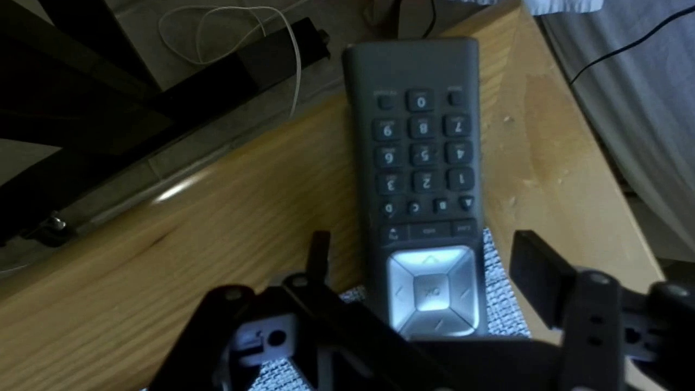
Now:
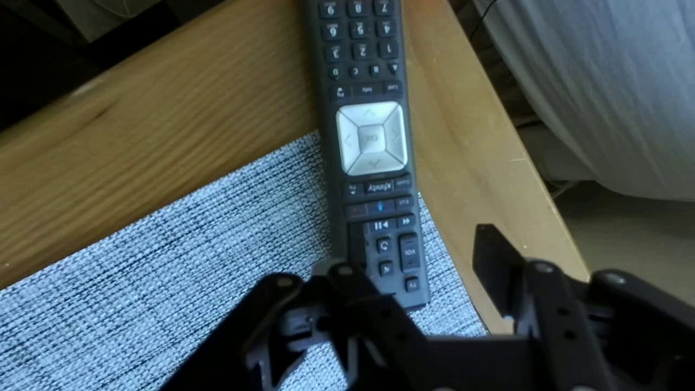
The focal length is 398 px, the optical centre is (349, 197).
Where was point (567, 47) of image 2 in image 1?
[679, 121]
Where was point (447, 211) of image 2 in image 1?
hidden
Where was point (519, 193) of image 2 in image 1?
hidden
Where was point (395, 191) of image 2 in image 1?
hidden
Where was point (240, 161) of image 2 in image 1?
hidden
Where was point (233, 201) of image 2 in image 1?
hidden
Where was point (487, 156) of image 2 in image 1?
hidden
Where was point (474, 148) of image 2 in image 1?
hidden
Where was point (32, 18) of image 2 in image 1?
[110, 81]
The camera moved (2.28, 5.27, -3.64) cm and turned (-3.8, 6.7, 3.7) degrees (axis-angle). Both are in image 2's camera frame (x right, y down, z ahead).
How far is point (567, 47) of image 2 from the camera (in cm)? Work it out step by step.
Match in image 1: (679, 121)
Lens distortion: small
With the camera's turn undone = (679, 121) rotated by (3.8, -6.7, -3.7) degrees = (606, 82)
Disparity in x = 606 - 567 = 39 px
Pixels from centre = 606 - 349 = 257 px
Depth = (focal length · move right - pixels from centre · move ahead) / disparity = (398 · 2.28 - 257 · (-3.64)) / 39 = (907.44 - (-935.48)) / 39 = 1842.92 / 39 = 47.3 cm
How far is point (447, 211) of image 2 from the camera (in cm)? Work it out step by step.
Match in image 1: hidden, so can't triangulate
Depth by eye ≈ 24.0 cm
